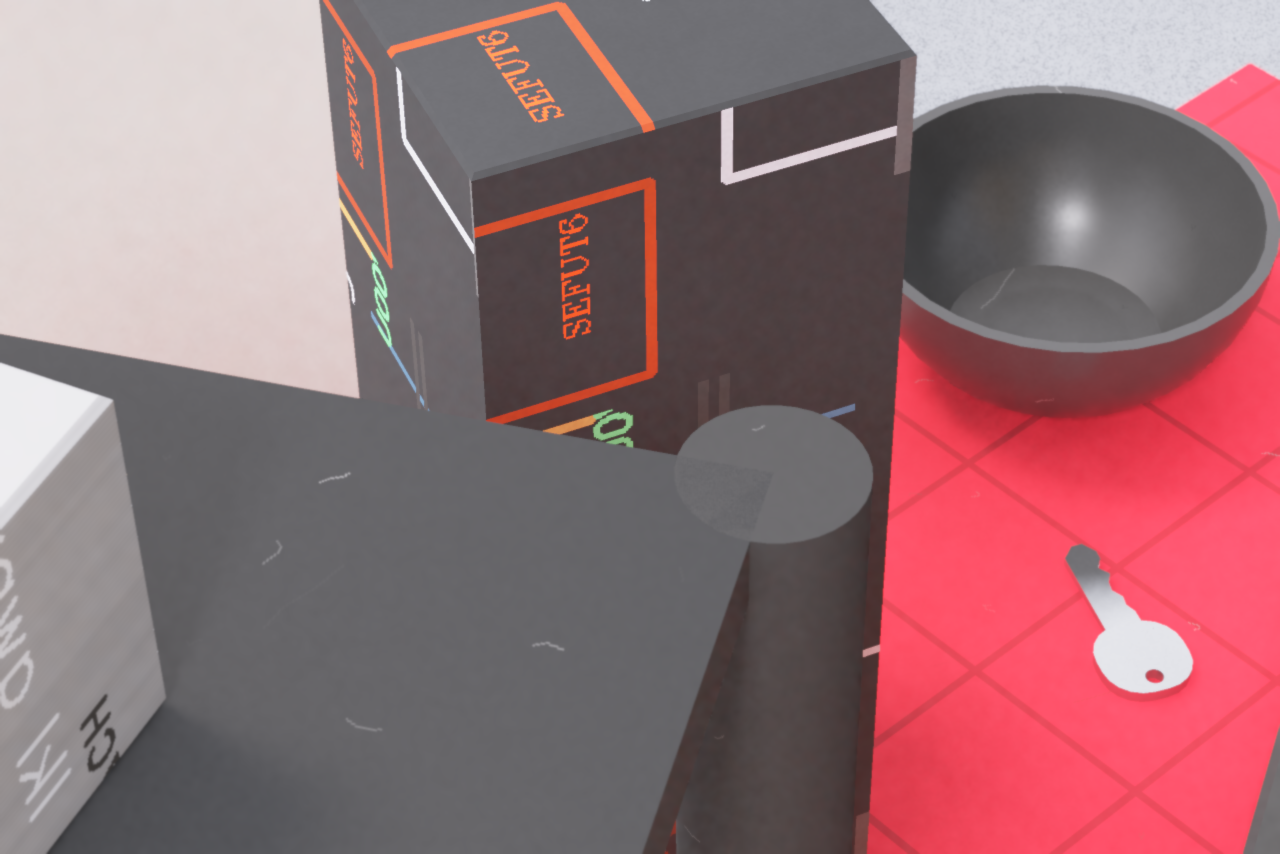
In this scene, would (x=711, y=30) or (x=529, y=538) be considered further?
(x=711, y=30)

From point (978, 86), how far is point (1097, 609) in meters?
1.422

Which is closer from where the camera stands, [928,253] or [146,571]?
[146,571]

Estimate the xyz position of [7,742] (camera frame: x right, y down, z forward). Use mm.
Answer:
(-50, 25, 241)

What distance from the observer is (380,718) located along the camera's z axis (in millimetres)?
264

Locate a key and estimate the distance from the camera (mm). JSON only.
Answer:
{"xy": [1128, 638], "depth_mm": 632}

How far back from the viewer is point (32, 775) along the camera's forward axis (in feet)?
0.809

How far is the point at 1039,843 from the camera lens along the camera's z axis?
1.956ft

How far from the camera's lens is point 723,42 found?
1.493 feet

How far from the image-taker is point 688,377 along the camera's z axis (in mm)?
477

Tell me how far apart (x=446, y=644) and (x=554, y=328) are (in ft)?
0.626

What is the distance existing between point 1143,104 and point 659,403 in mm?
261

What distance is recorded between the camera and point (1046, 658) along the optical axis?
632 millimetres

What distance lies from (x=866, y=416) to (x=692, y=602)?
0.230 meters

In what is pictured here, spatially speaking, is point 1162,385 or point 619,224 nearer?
point 619,224

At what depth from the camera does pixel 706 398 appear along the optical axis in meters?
0.482

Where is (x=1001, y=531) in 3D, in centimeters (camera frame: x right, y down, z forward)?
(7.9, 2.3, 65.9)

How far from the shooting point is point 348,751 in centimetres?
26.2
